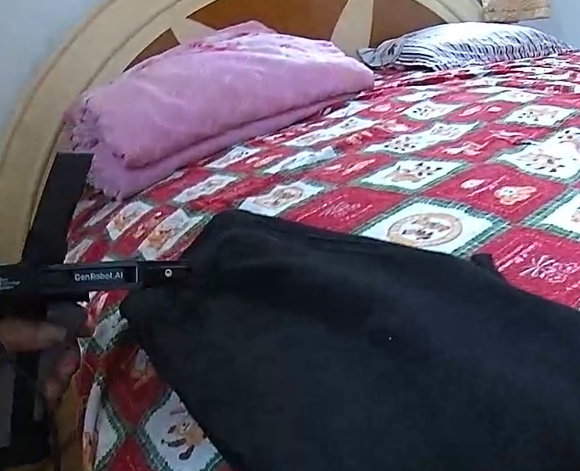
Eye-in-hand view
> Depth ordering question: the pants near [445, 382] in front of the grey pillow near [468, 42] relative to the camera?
yep
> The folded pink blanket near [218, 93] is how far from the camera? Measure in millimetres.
approx. 843 millimetres
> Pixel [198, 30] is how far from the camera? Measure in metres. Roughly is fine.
approx. 1.20 metres
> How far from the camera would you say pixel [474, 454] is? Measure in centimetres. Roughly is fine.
approx. 15 centimetres
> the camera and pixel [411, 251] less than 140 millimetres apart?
nope
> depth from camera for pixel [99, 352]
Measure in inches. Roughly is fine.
approx. 15 inches
